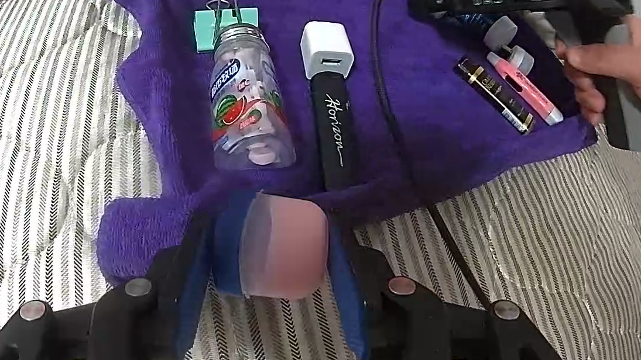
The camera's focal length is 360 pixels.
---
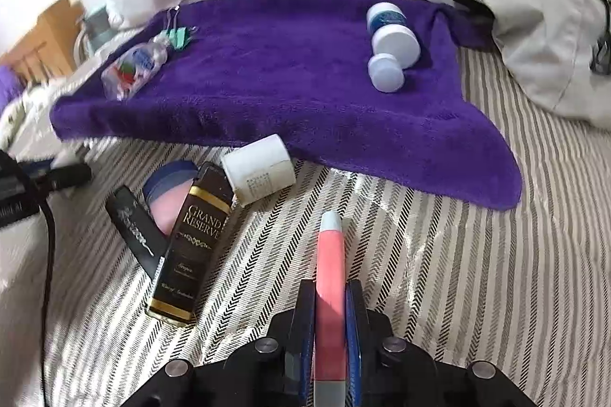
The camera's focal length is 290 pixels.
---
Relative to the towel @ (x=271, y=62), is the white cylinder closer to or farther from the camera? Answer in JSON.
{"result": "closer"}
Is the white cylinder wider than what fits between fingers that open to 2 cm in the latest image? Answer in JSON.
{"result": true}
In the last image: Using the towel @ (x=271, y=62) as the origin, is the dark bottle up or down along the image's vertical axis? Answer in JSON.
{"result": "down"}
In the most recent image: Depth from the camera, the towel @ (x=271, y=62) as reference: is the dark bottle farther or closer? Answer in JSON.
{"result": "closer"}
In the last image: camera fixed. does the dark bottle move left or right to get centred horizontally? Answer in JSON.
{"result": "right"}
